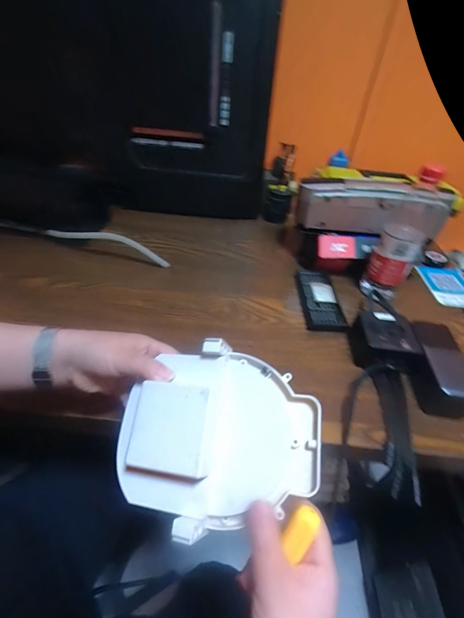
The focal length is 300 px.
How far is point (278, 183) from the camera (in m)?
0.750
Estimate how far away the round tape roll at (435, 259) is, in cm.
66.9
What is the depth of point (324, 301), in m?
0.540
